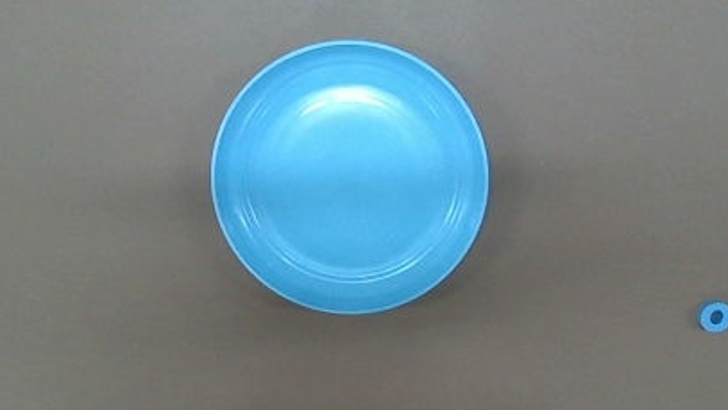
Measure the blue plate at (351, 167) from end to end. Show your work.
Real size ≈ 19.7 cm
Edges: (211, 177), (487, 177)
Size in pixels = 487 − 211 = 276 px
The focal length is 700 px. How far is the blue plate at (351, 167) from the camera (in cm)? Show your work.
Depth = focal length × real size / size in pixels = 700 × 19.7 / 276 = 50.0 cm
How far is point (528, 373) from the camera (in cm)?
55.3
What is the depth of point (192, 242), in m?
0.53
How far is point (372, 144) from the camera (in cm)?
50.8
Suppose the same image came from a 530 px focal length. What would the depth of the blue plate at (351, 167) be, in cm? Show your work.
Depth = focal length × real size / size in pixels = 530 × 19.7 / 276 = 37.8 cm
